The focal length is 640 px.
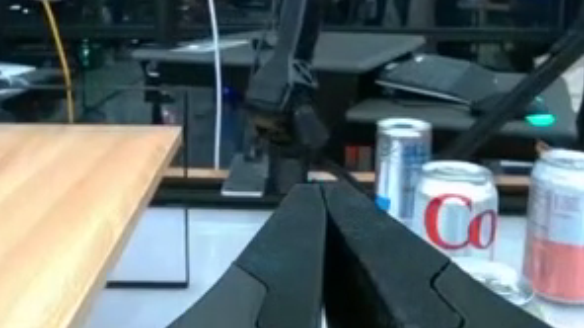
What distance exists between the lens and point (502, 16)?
351.4 centimetres

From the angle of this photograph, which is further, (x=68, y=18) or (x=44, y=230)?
(x=68, y=18)

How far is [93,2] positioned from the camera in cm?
335.9

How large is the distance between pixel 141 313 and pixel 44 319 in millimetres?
318

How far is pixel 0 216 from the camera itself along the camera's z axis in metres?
0.320

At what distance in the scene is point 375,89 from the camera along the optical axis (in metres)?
1.135

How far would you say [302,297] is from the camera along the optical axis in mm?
68

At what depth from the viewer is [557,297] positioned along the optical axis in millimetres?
568

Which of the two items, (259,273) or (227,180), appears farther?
(227,180)

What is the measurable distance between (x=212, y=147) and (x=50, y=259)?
902 mm

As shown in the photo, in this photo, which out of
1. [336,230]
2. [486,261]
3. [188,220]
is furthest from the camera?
[188,220]

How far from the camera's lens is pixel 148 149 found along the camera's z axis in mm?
455

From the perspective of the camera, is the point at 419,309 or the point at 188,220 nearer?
the point at 419,309

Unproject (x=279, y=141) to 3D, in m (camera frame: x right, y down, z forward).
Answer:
(-0.017, -0.029, 0.785)

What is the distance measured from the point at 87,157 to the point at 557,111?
742 millimetres

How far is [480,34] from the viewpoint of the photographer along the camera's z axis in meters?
3.487

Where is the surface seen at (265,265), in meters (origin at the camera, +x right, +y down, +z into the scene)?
(-0.003, 0.011, 0.075)

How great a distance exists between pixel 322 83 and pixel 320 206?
98.7 centimetres

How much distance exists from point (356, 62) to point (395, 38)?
0.407 metres

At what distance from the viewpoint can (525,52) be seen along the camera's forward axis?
353.8 centimetres

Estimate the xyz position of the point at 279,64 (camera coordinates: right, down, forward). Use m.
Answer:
(-0.016, -0.118, 0.747)

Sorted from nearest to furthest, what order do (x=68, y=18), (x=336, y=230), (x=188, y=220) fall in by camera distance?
(x=336, y=230)
(x=188, y=220)
(x=68, y=18)
